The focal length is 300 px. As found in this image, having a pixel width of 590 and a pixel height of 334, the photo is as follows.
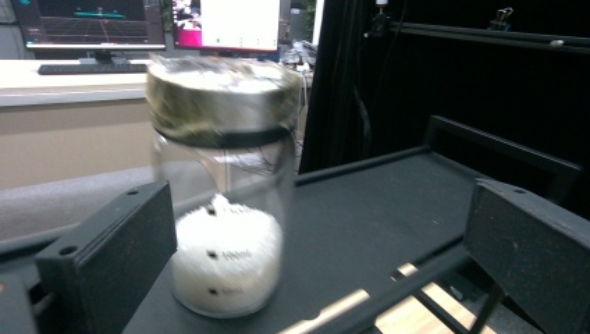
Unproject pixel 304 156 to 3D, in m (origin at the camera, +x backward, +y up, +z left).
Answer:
(-1.465, 0.054, -0.043)

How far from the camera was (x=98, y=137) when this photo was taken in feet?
4.282

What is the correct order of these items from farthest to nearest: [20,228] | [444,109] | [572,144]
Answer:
1. [20,228]
2. [444,109]
3. [572,144]

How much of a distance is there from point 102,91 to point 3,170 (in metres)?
0.479

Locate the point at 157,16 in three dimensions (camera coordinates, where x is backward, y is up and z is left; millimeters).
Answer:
(-1604, 811, 733)

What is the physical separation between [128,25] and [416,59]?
142.9 centimetres

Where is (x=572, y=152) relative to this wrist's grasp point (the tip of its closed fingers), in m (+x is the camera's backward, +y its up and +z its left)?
(-0.706, 0.049, -0.748)

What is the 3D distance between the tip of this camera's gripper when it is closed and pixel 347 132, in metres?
1.289

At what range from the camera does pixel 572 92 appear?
2.628 feet

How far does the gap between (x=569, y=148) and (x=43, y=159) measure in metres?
1.830

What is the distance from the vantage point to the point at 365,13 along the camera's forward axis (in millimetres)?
1143

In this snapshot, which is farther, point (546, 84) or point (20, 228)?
point (20, 228)

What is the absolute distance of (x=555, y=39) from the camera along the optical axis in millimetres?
803

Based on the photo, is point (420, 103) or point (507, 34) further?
point (420, 103)

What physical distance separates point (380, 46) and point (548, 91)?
0.596 m

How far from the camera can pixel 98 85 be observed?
4.095 ft

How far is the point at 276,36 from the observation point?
1.824 meters

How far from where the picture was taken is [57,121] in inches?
47.35

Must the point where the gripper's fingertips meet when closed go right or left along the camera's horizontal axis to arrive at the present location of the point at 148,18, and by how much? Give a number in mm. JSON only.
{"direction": "left", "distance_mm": 788}

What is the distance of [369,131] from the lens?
1.370m

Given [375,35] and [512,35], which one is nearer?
[512,35]

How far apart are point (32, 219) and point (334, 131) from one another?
62.42 inches

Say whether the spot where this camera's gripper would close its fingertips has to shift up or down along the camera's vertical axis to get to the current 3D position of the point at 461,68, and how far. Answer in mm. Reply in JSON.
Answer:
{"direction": "up", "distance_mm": 343}

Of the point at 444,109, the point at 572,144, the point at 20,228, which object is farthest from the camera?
the point at 20,228

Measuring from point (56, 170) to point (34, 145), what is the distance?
5.17 inches

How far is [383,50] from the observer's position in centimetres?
122.0

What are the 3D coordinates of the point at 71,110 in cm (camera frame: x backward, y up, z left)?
(-121.2, 23.1, 90.3)
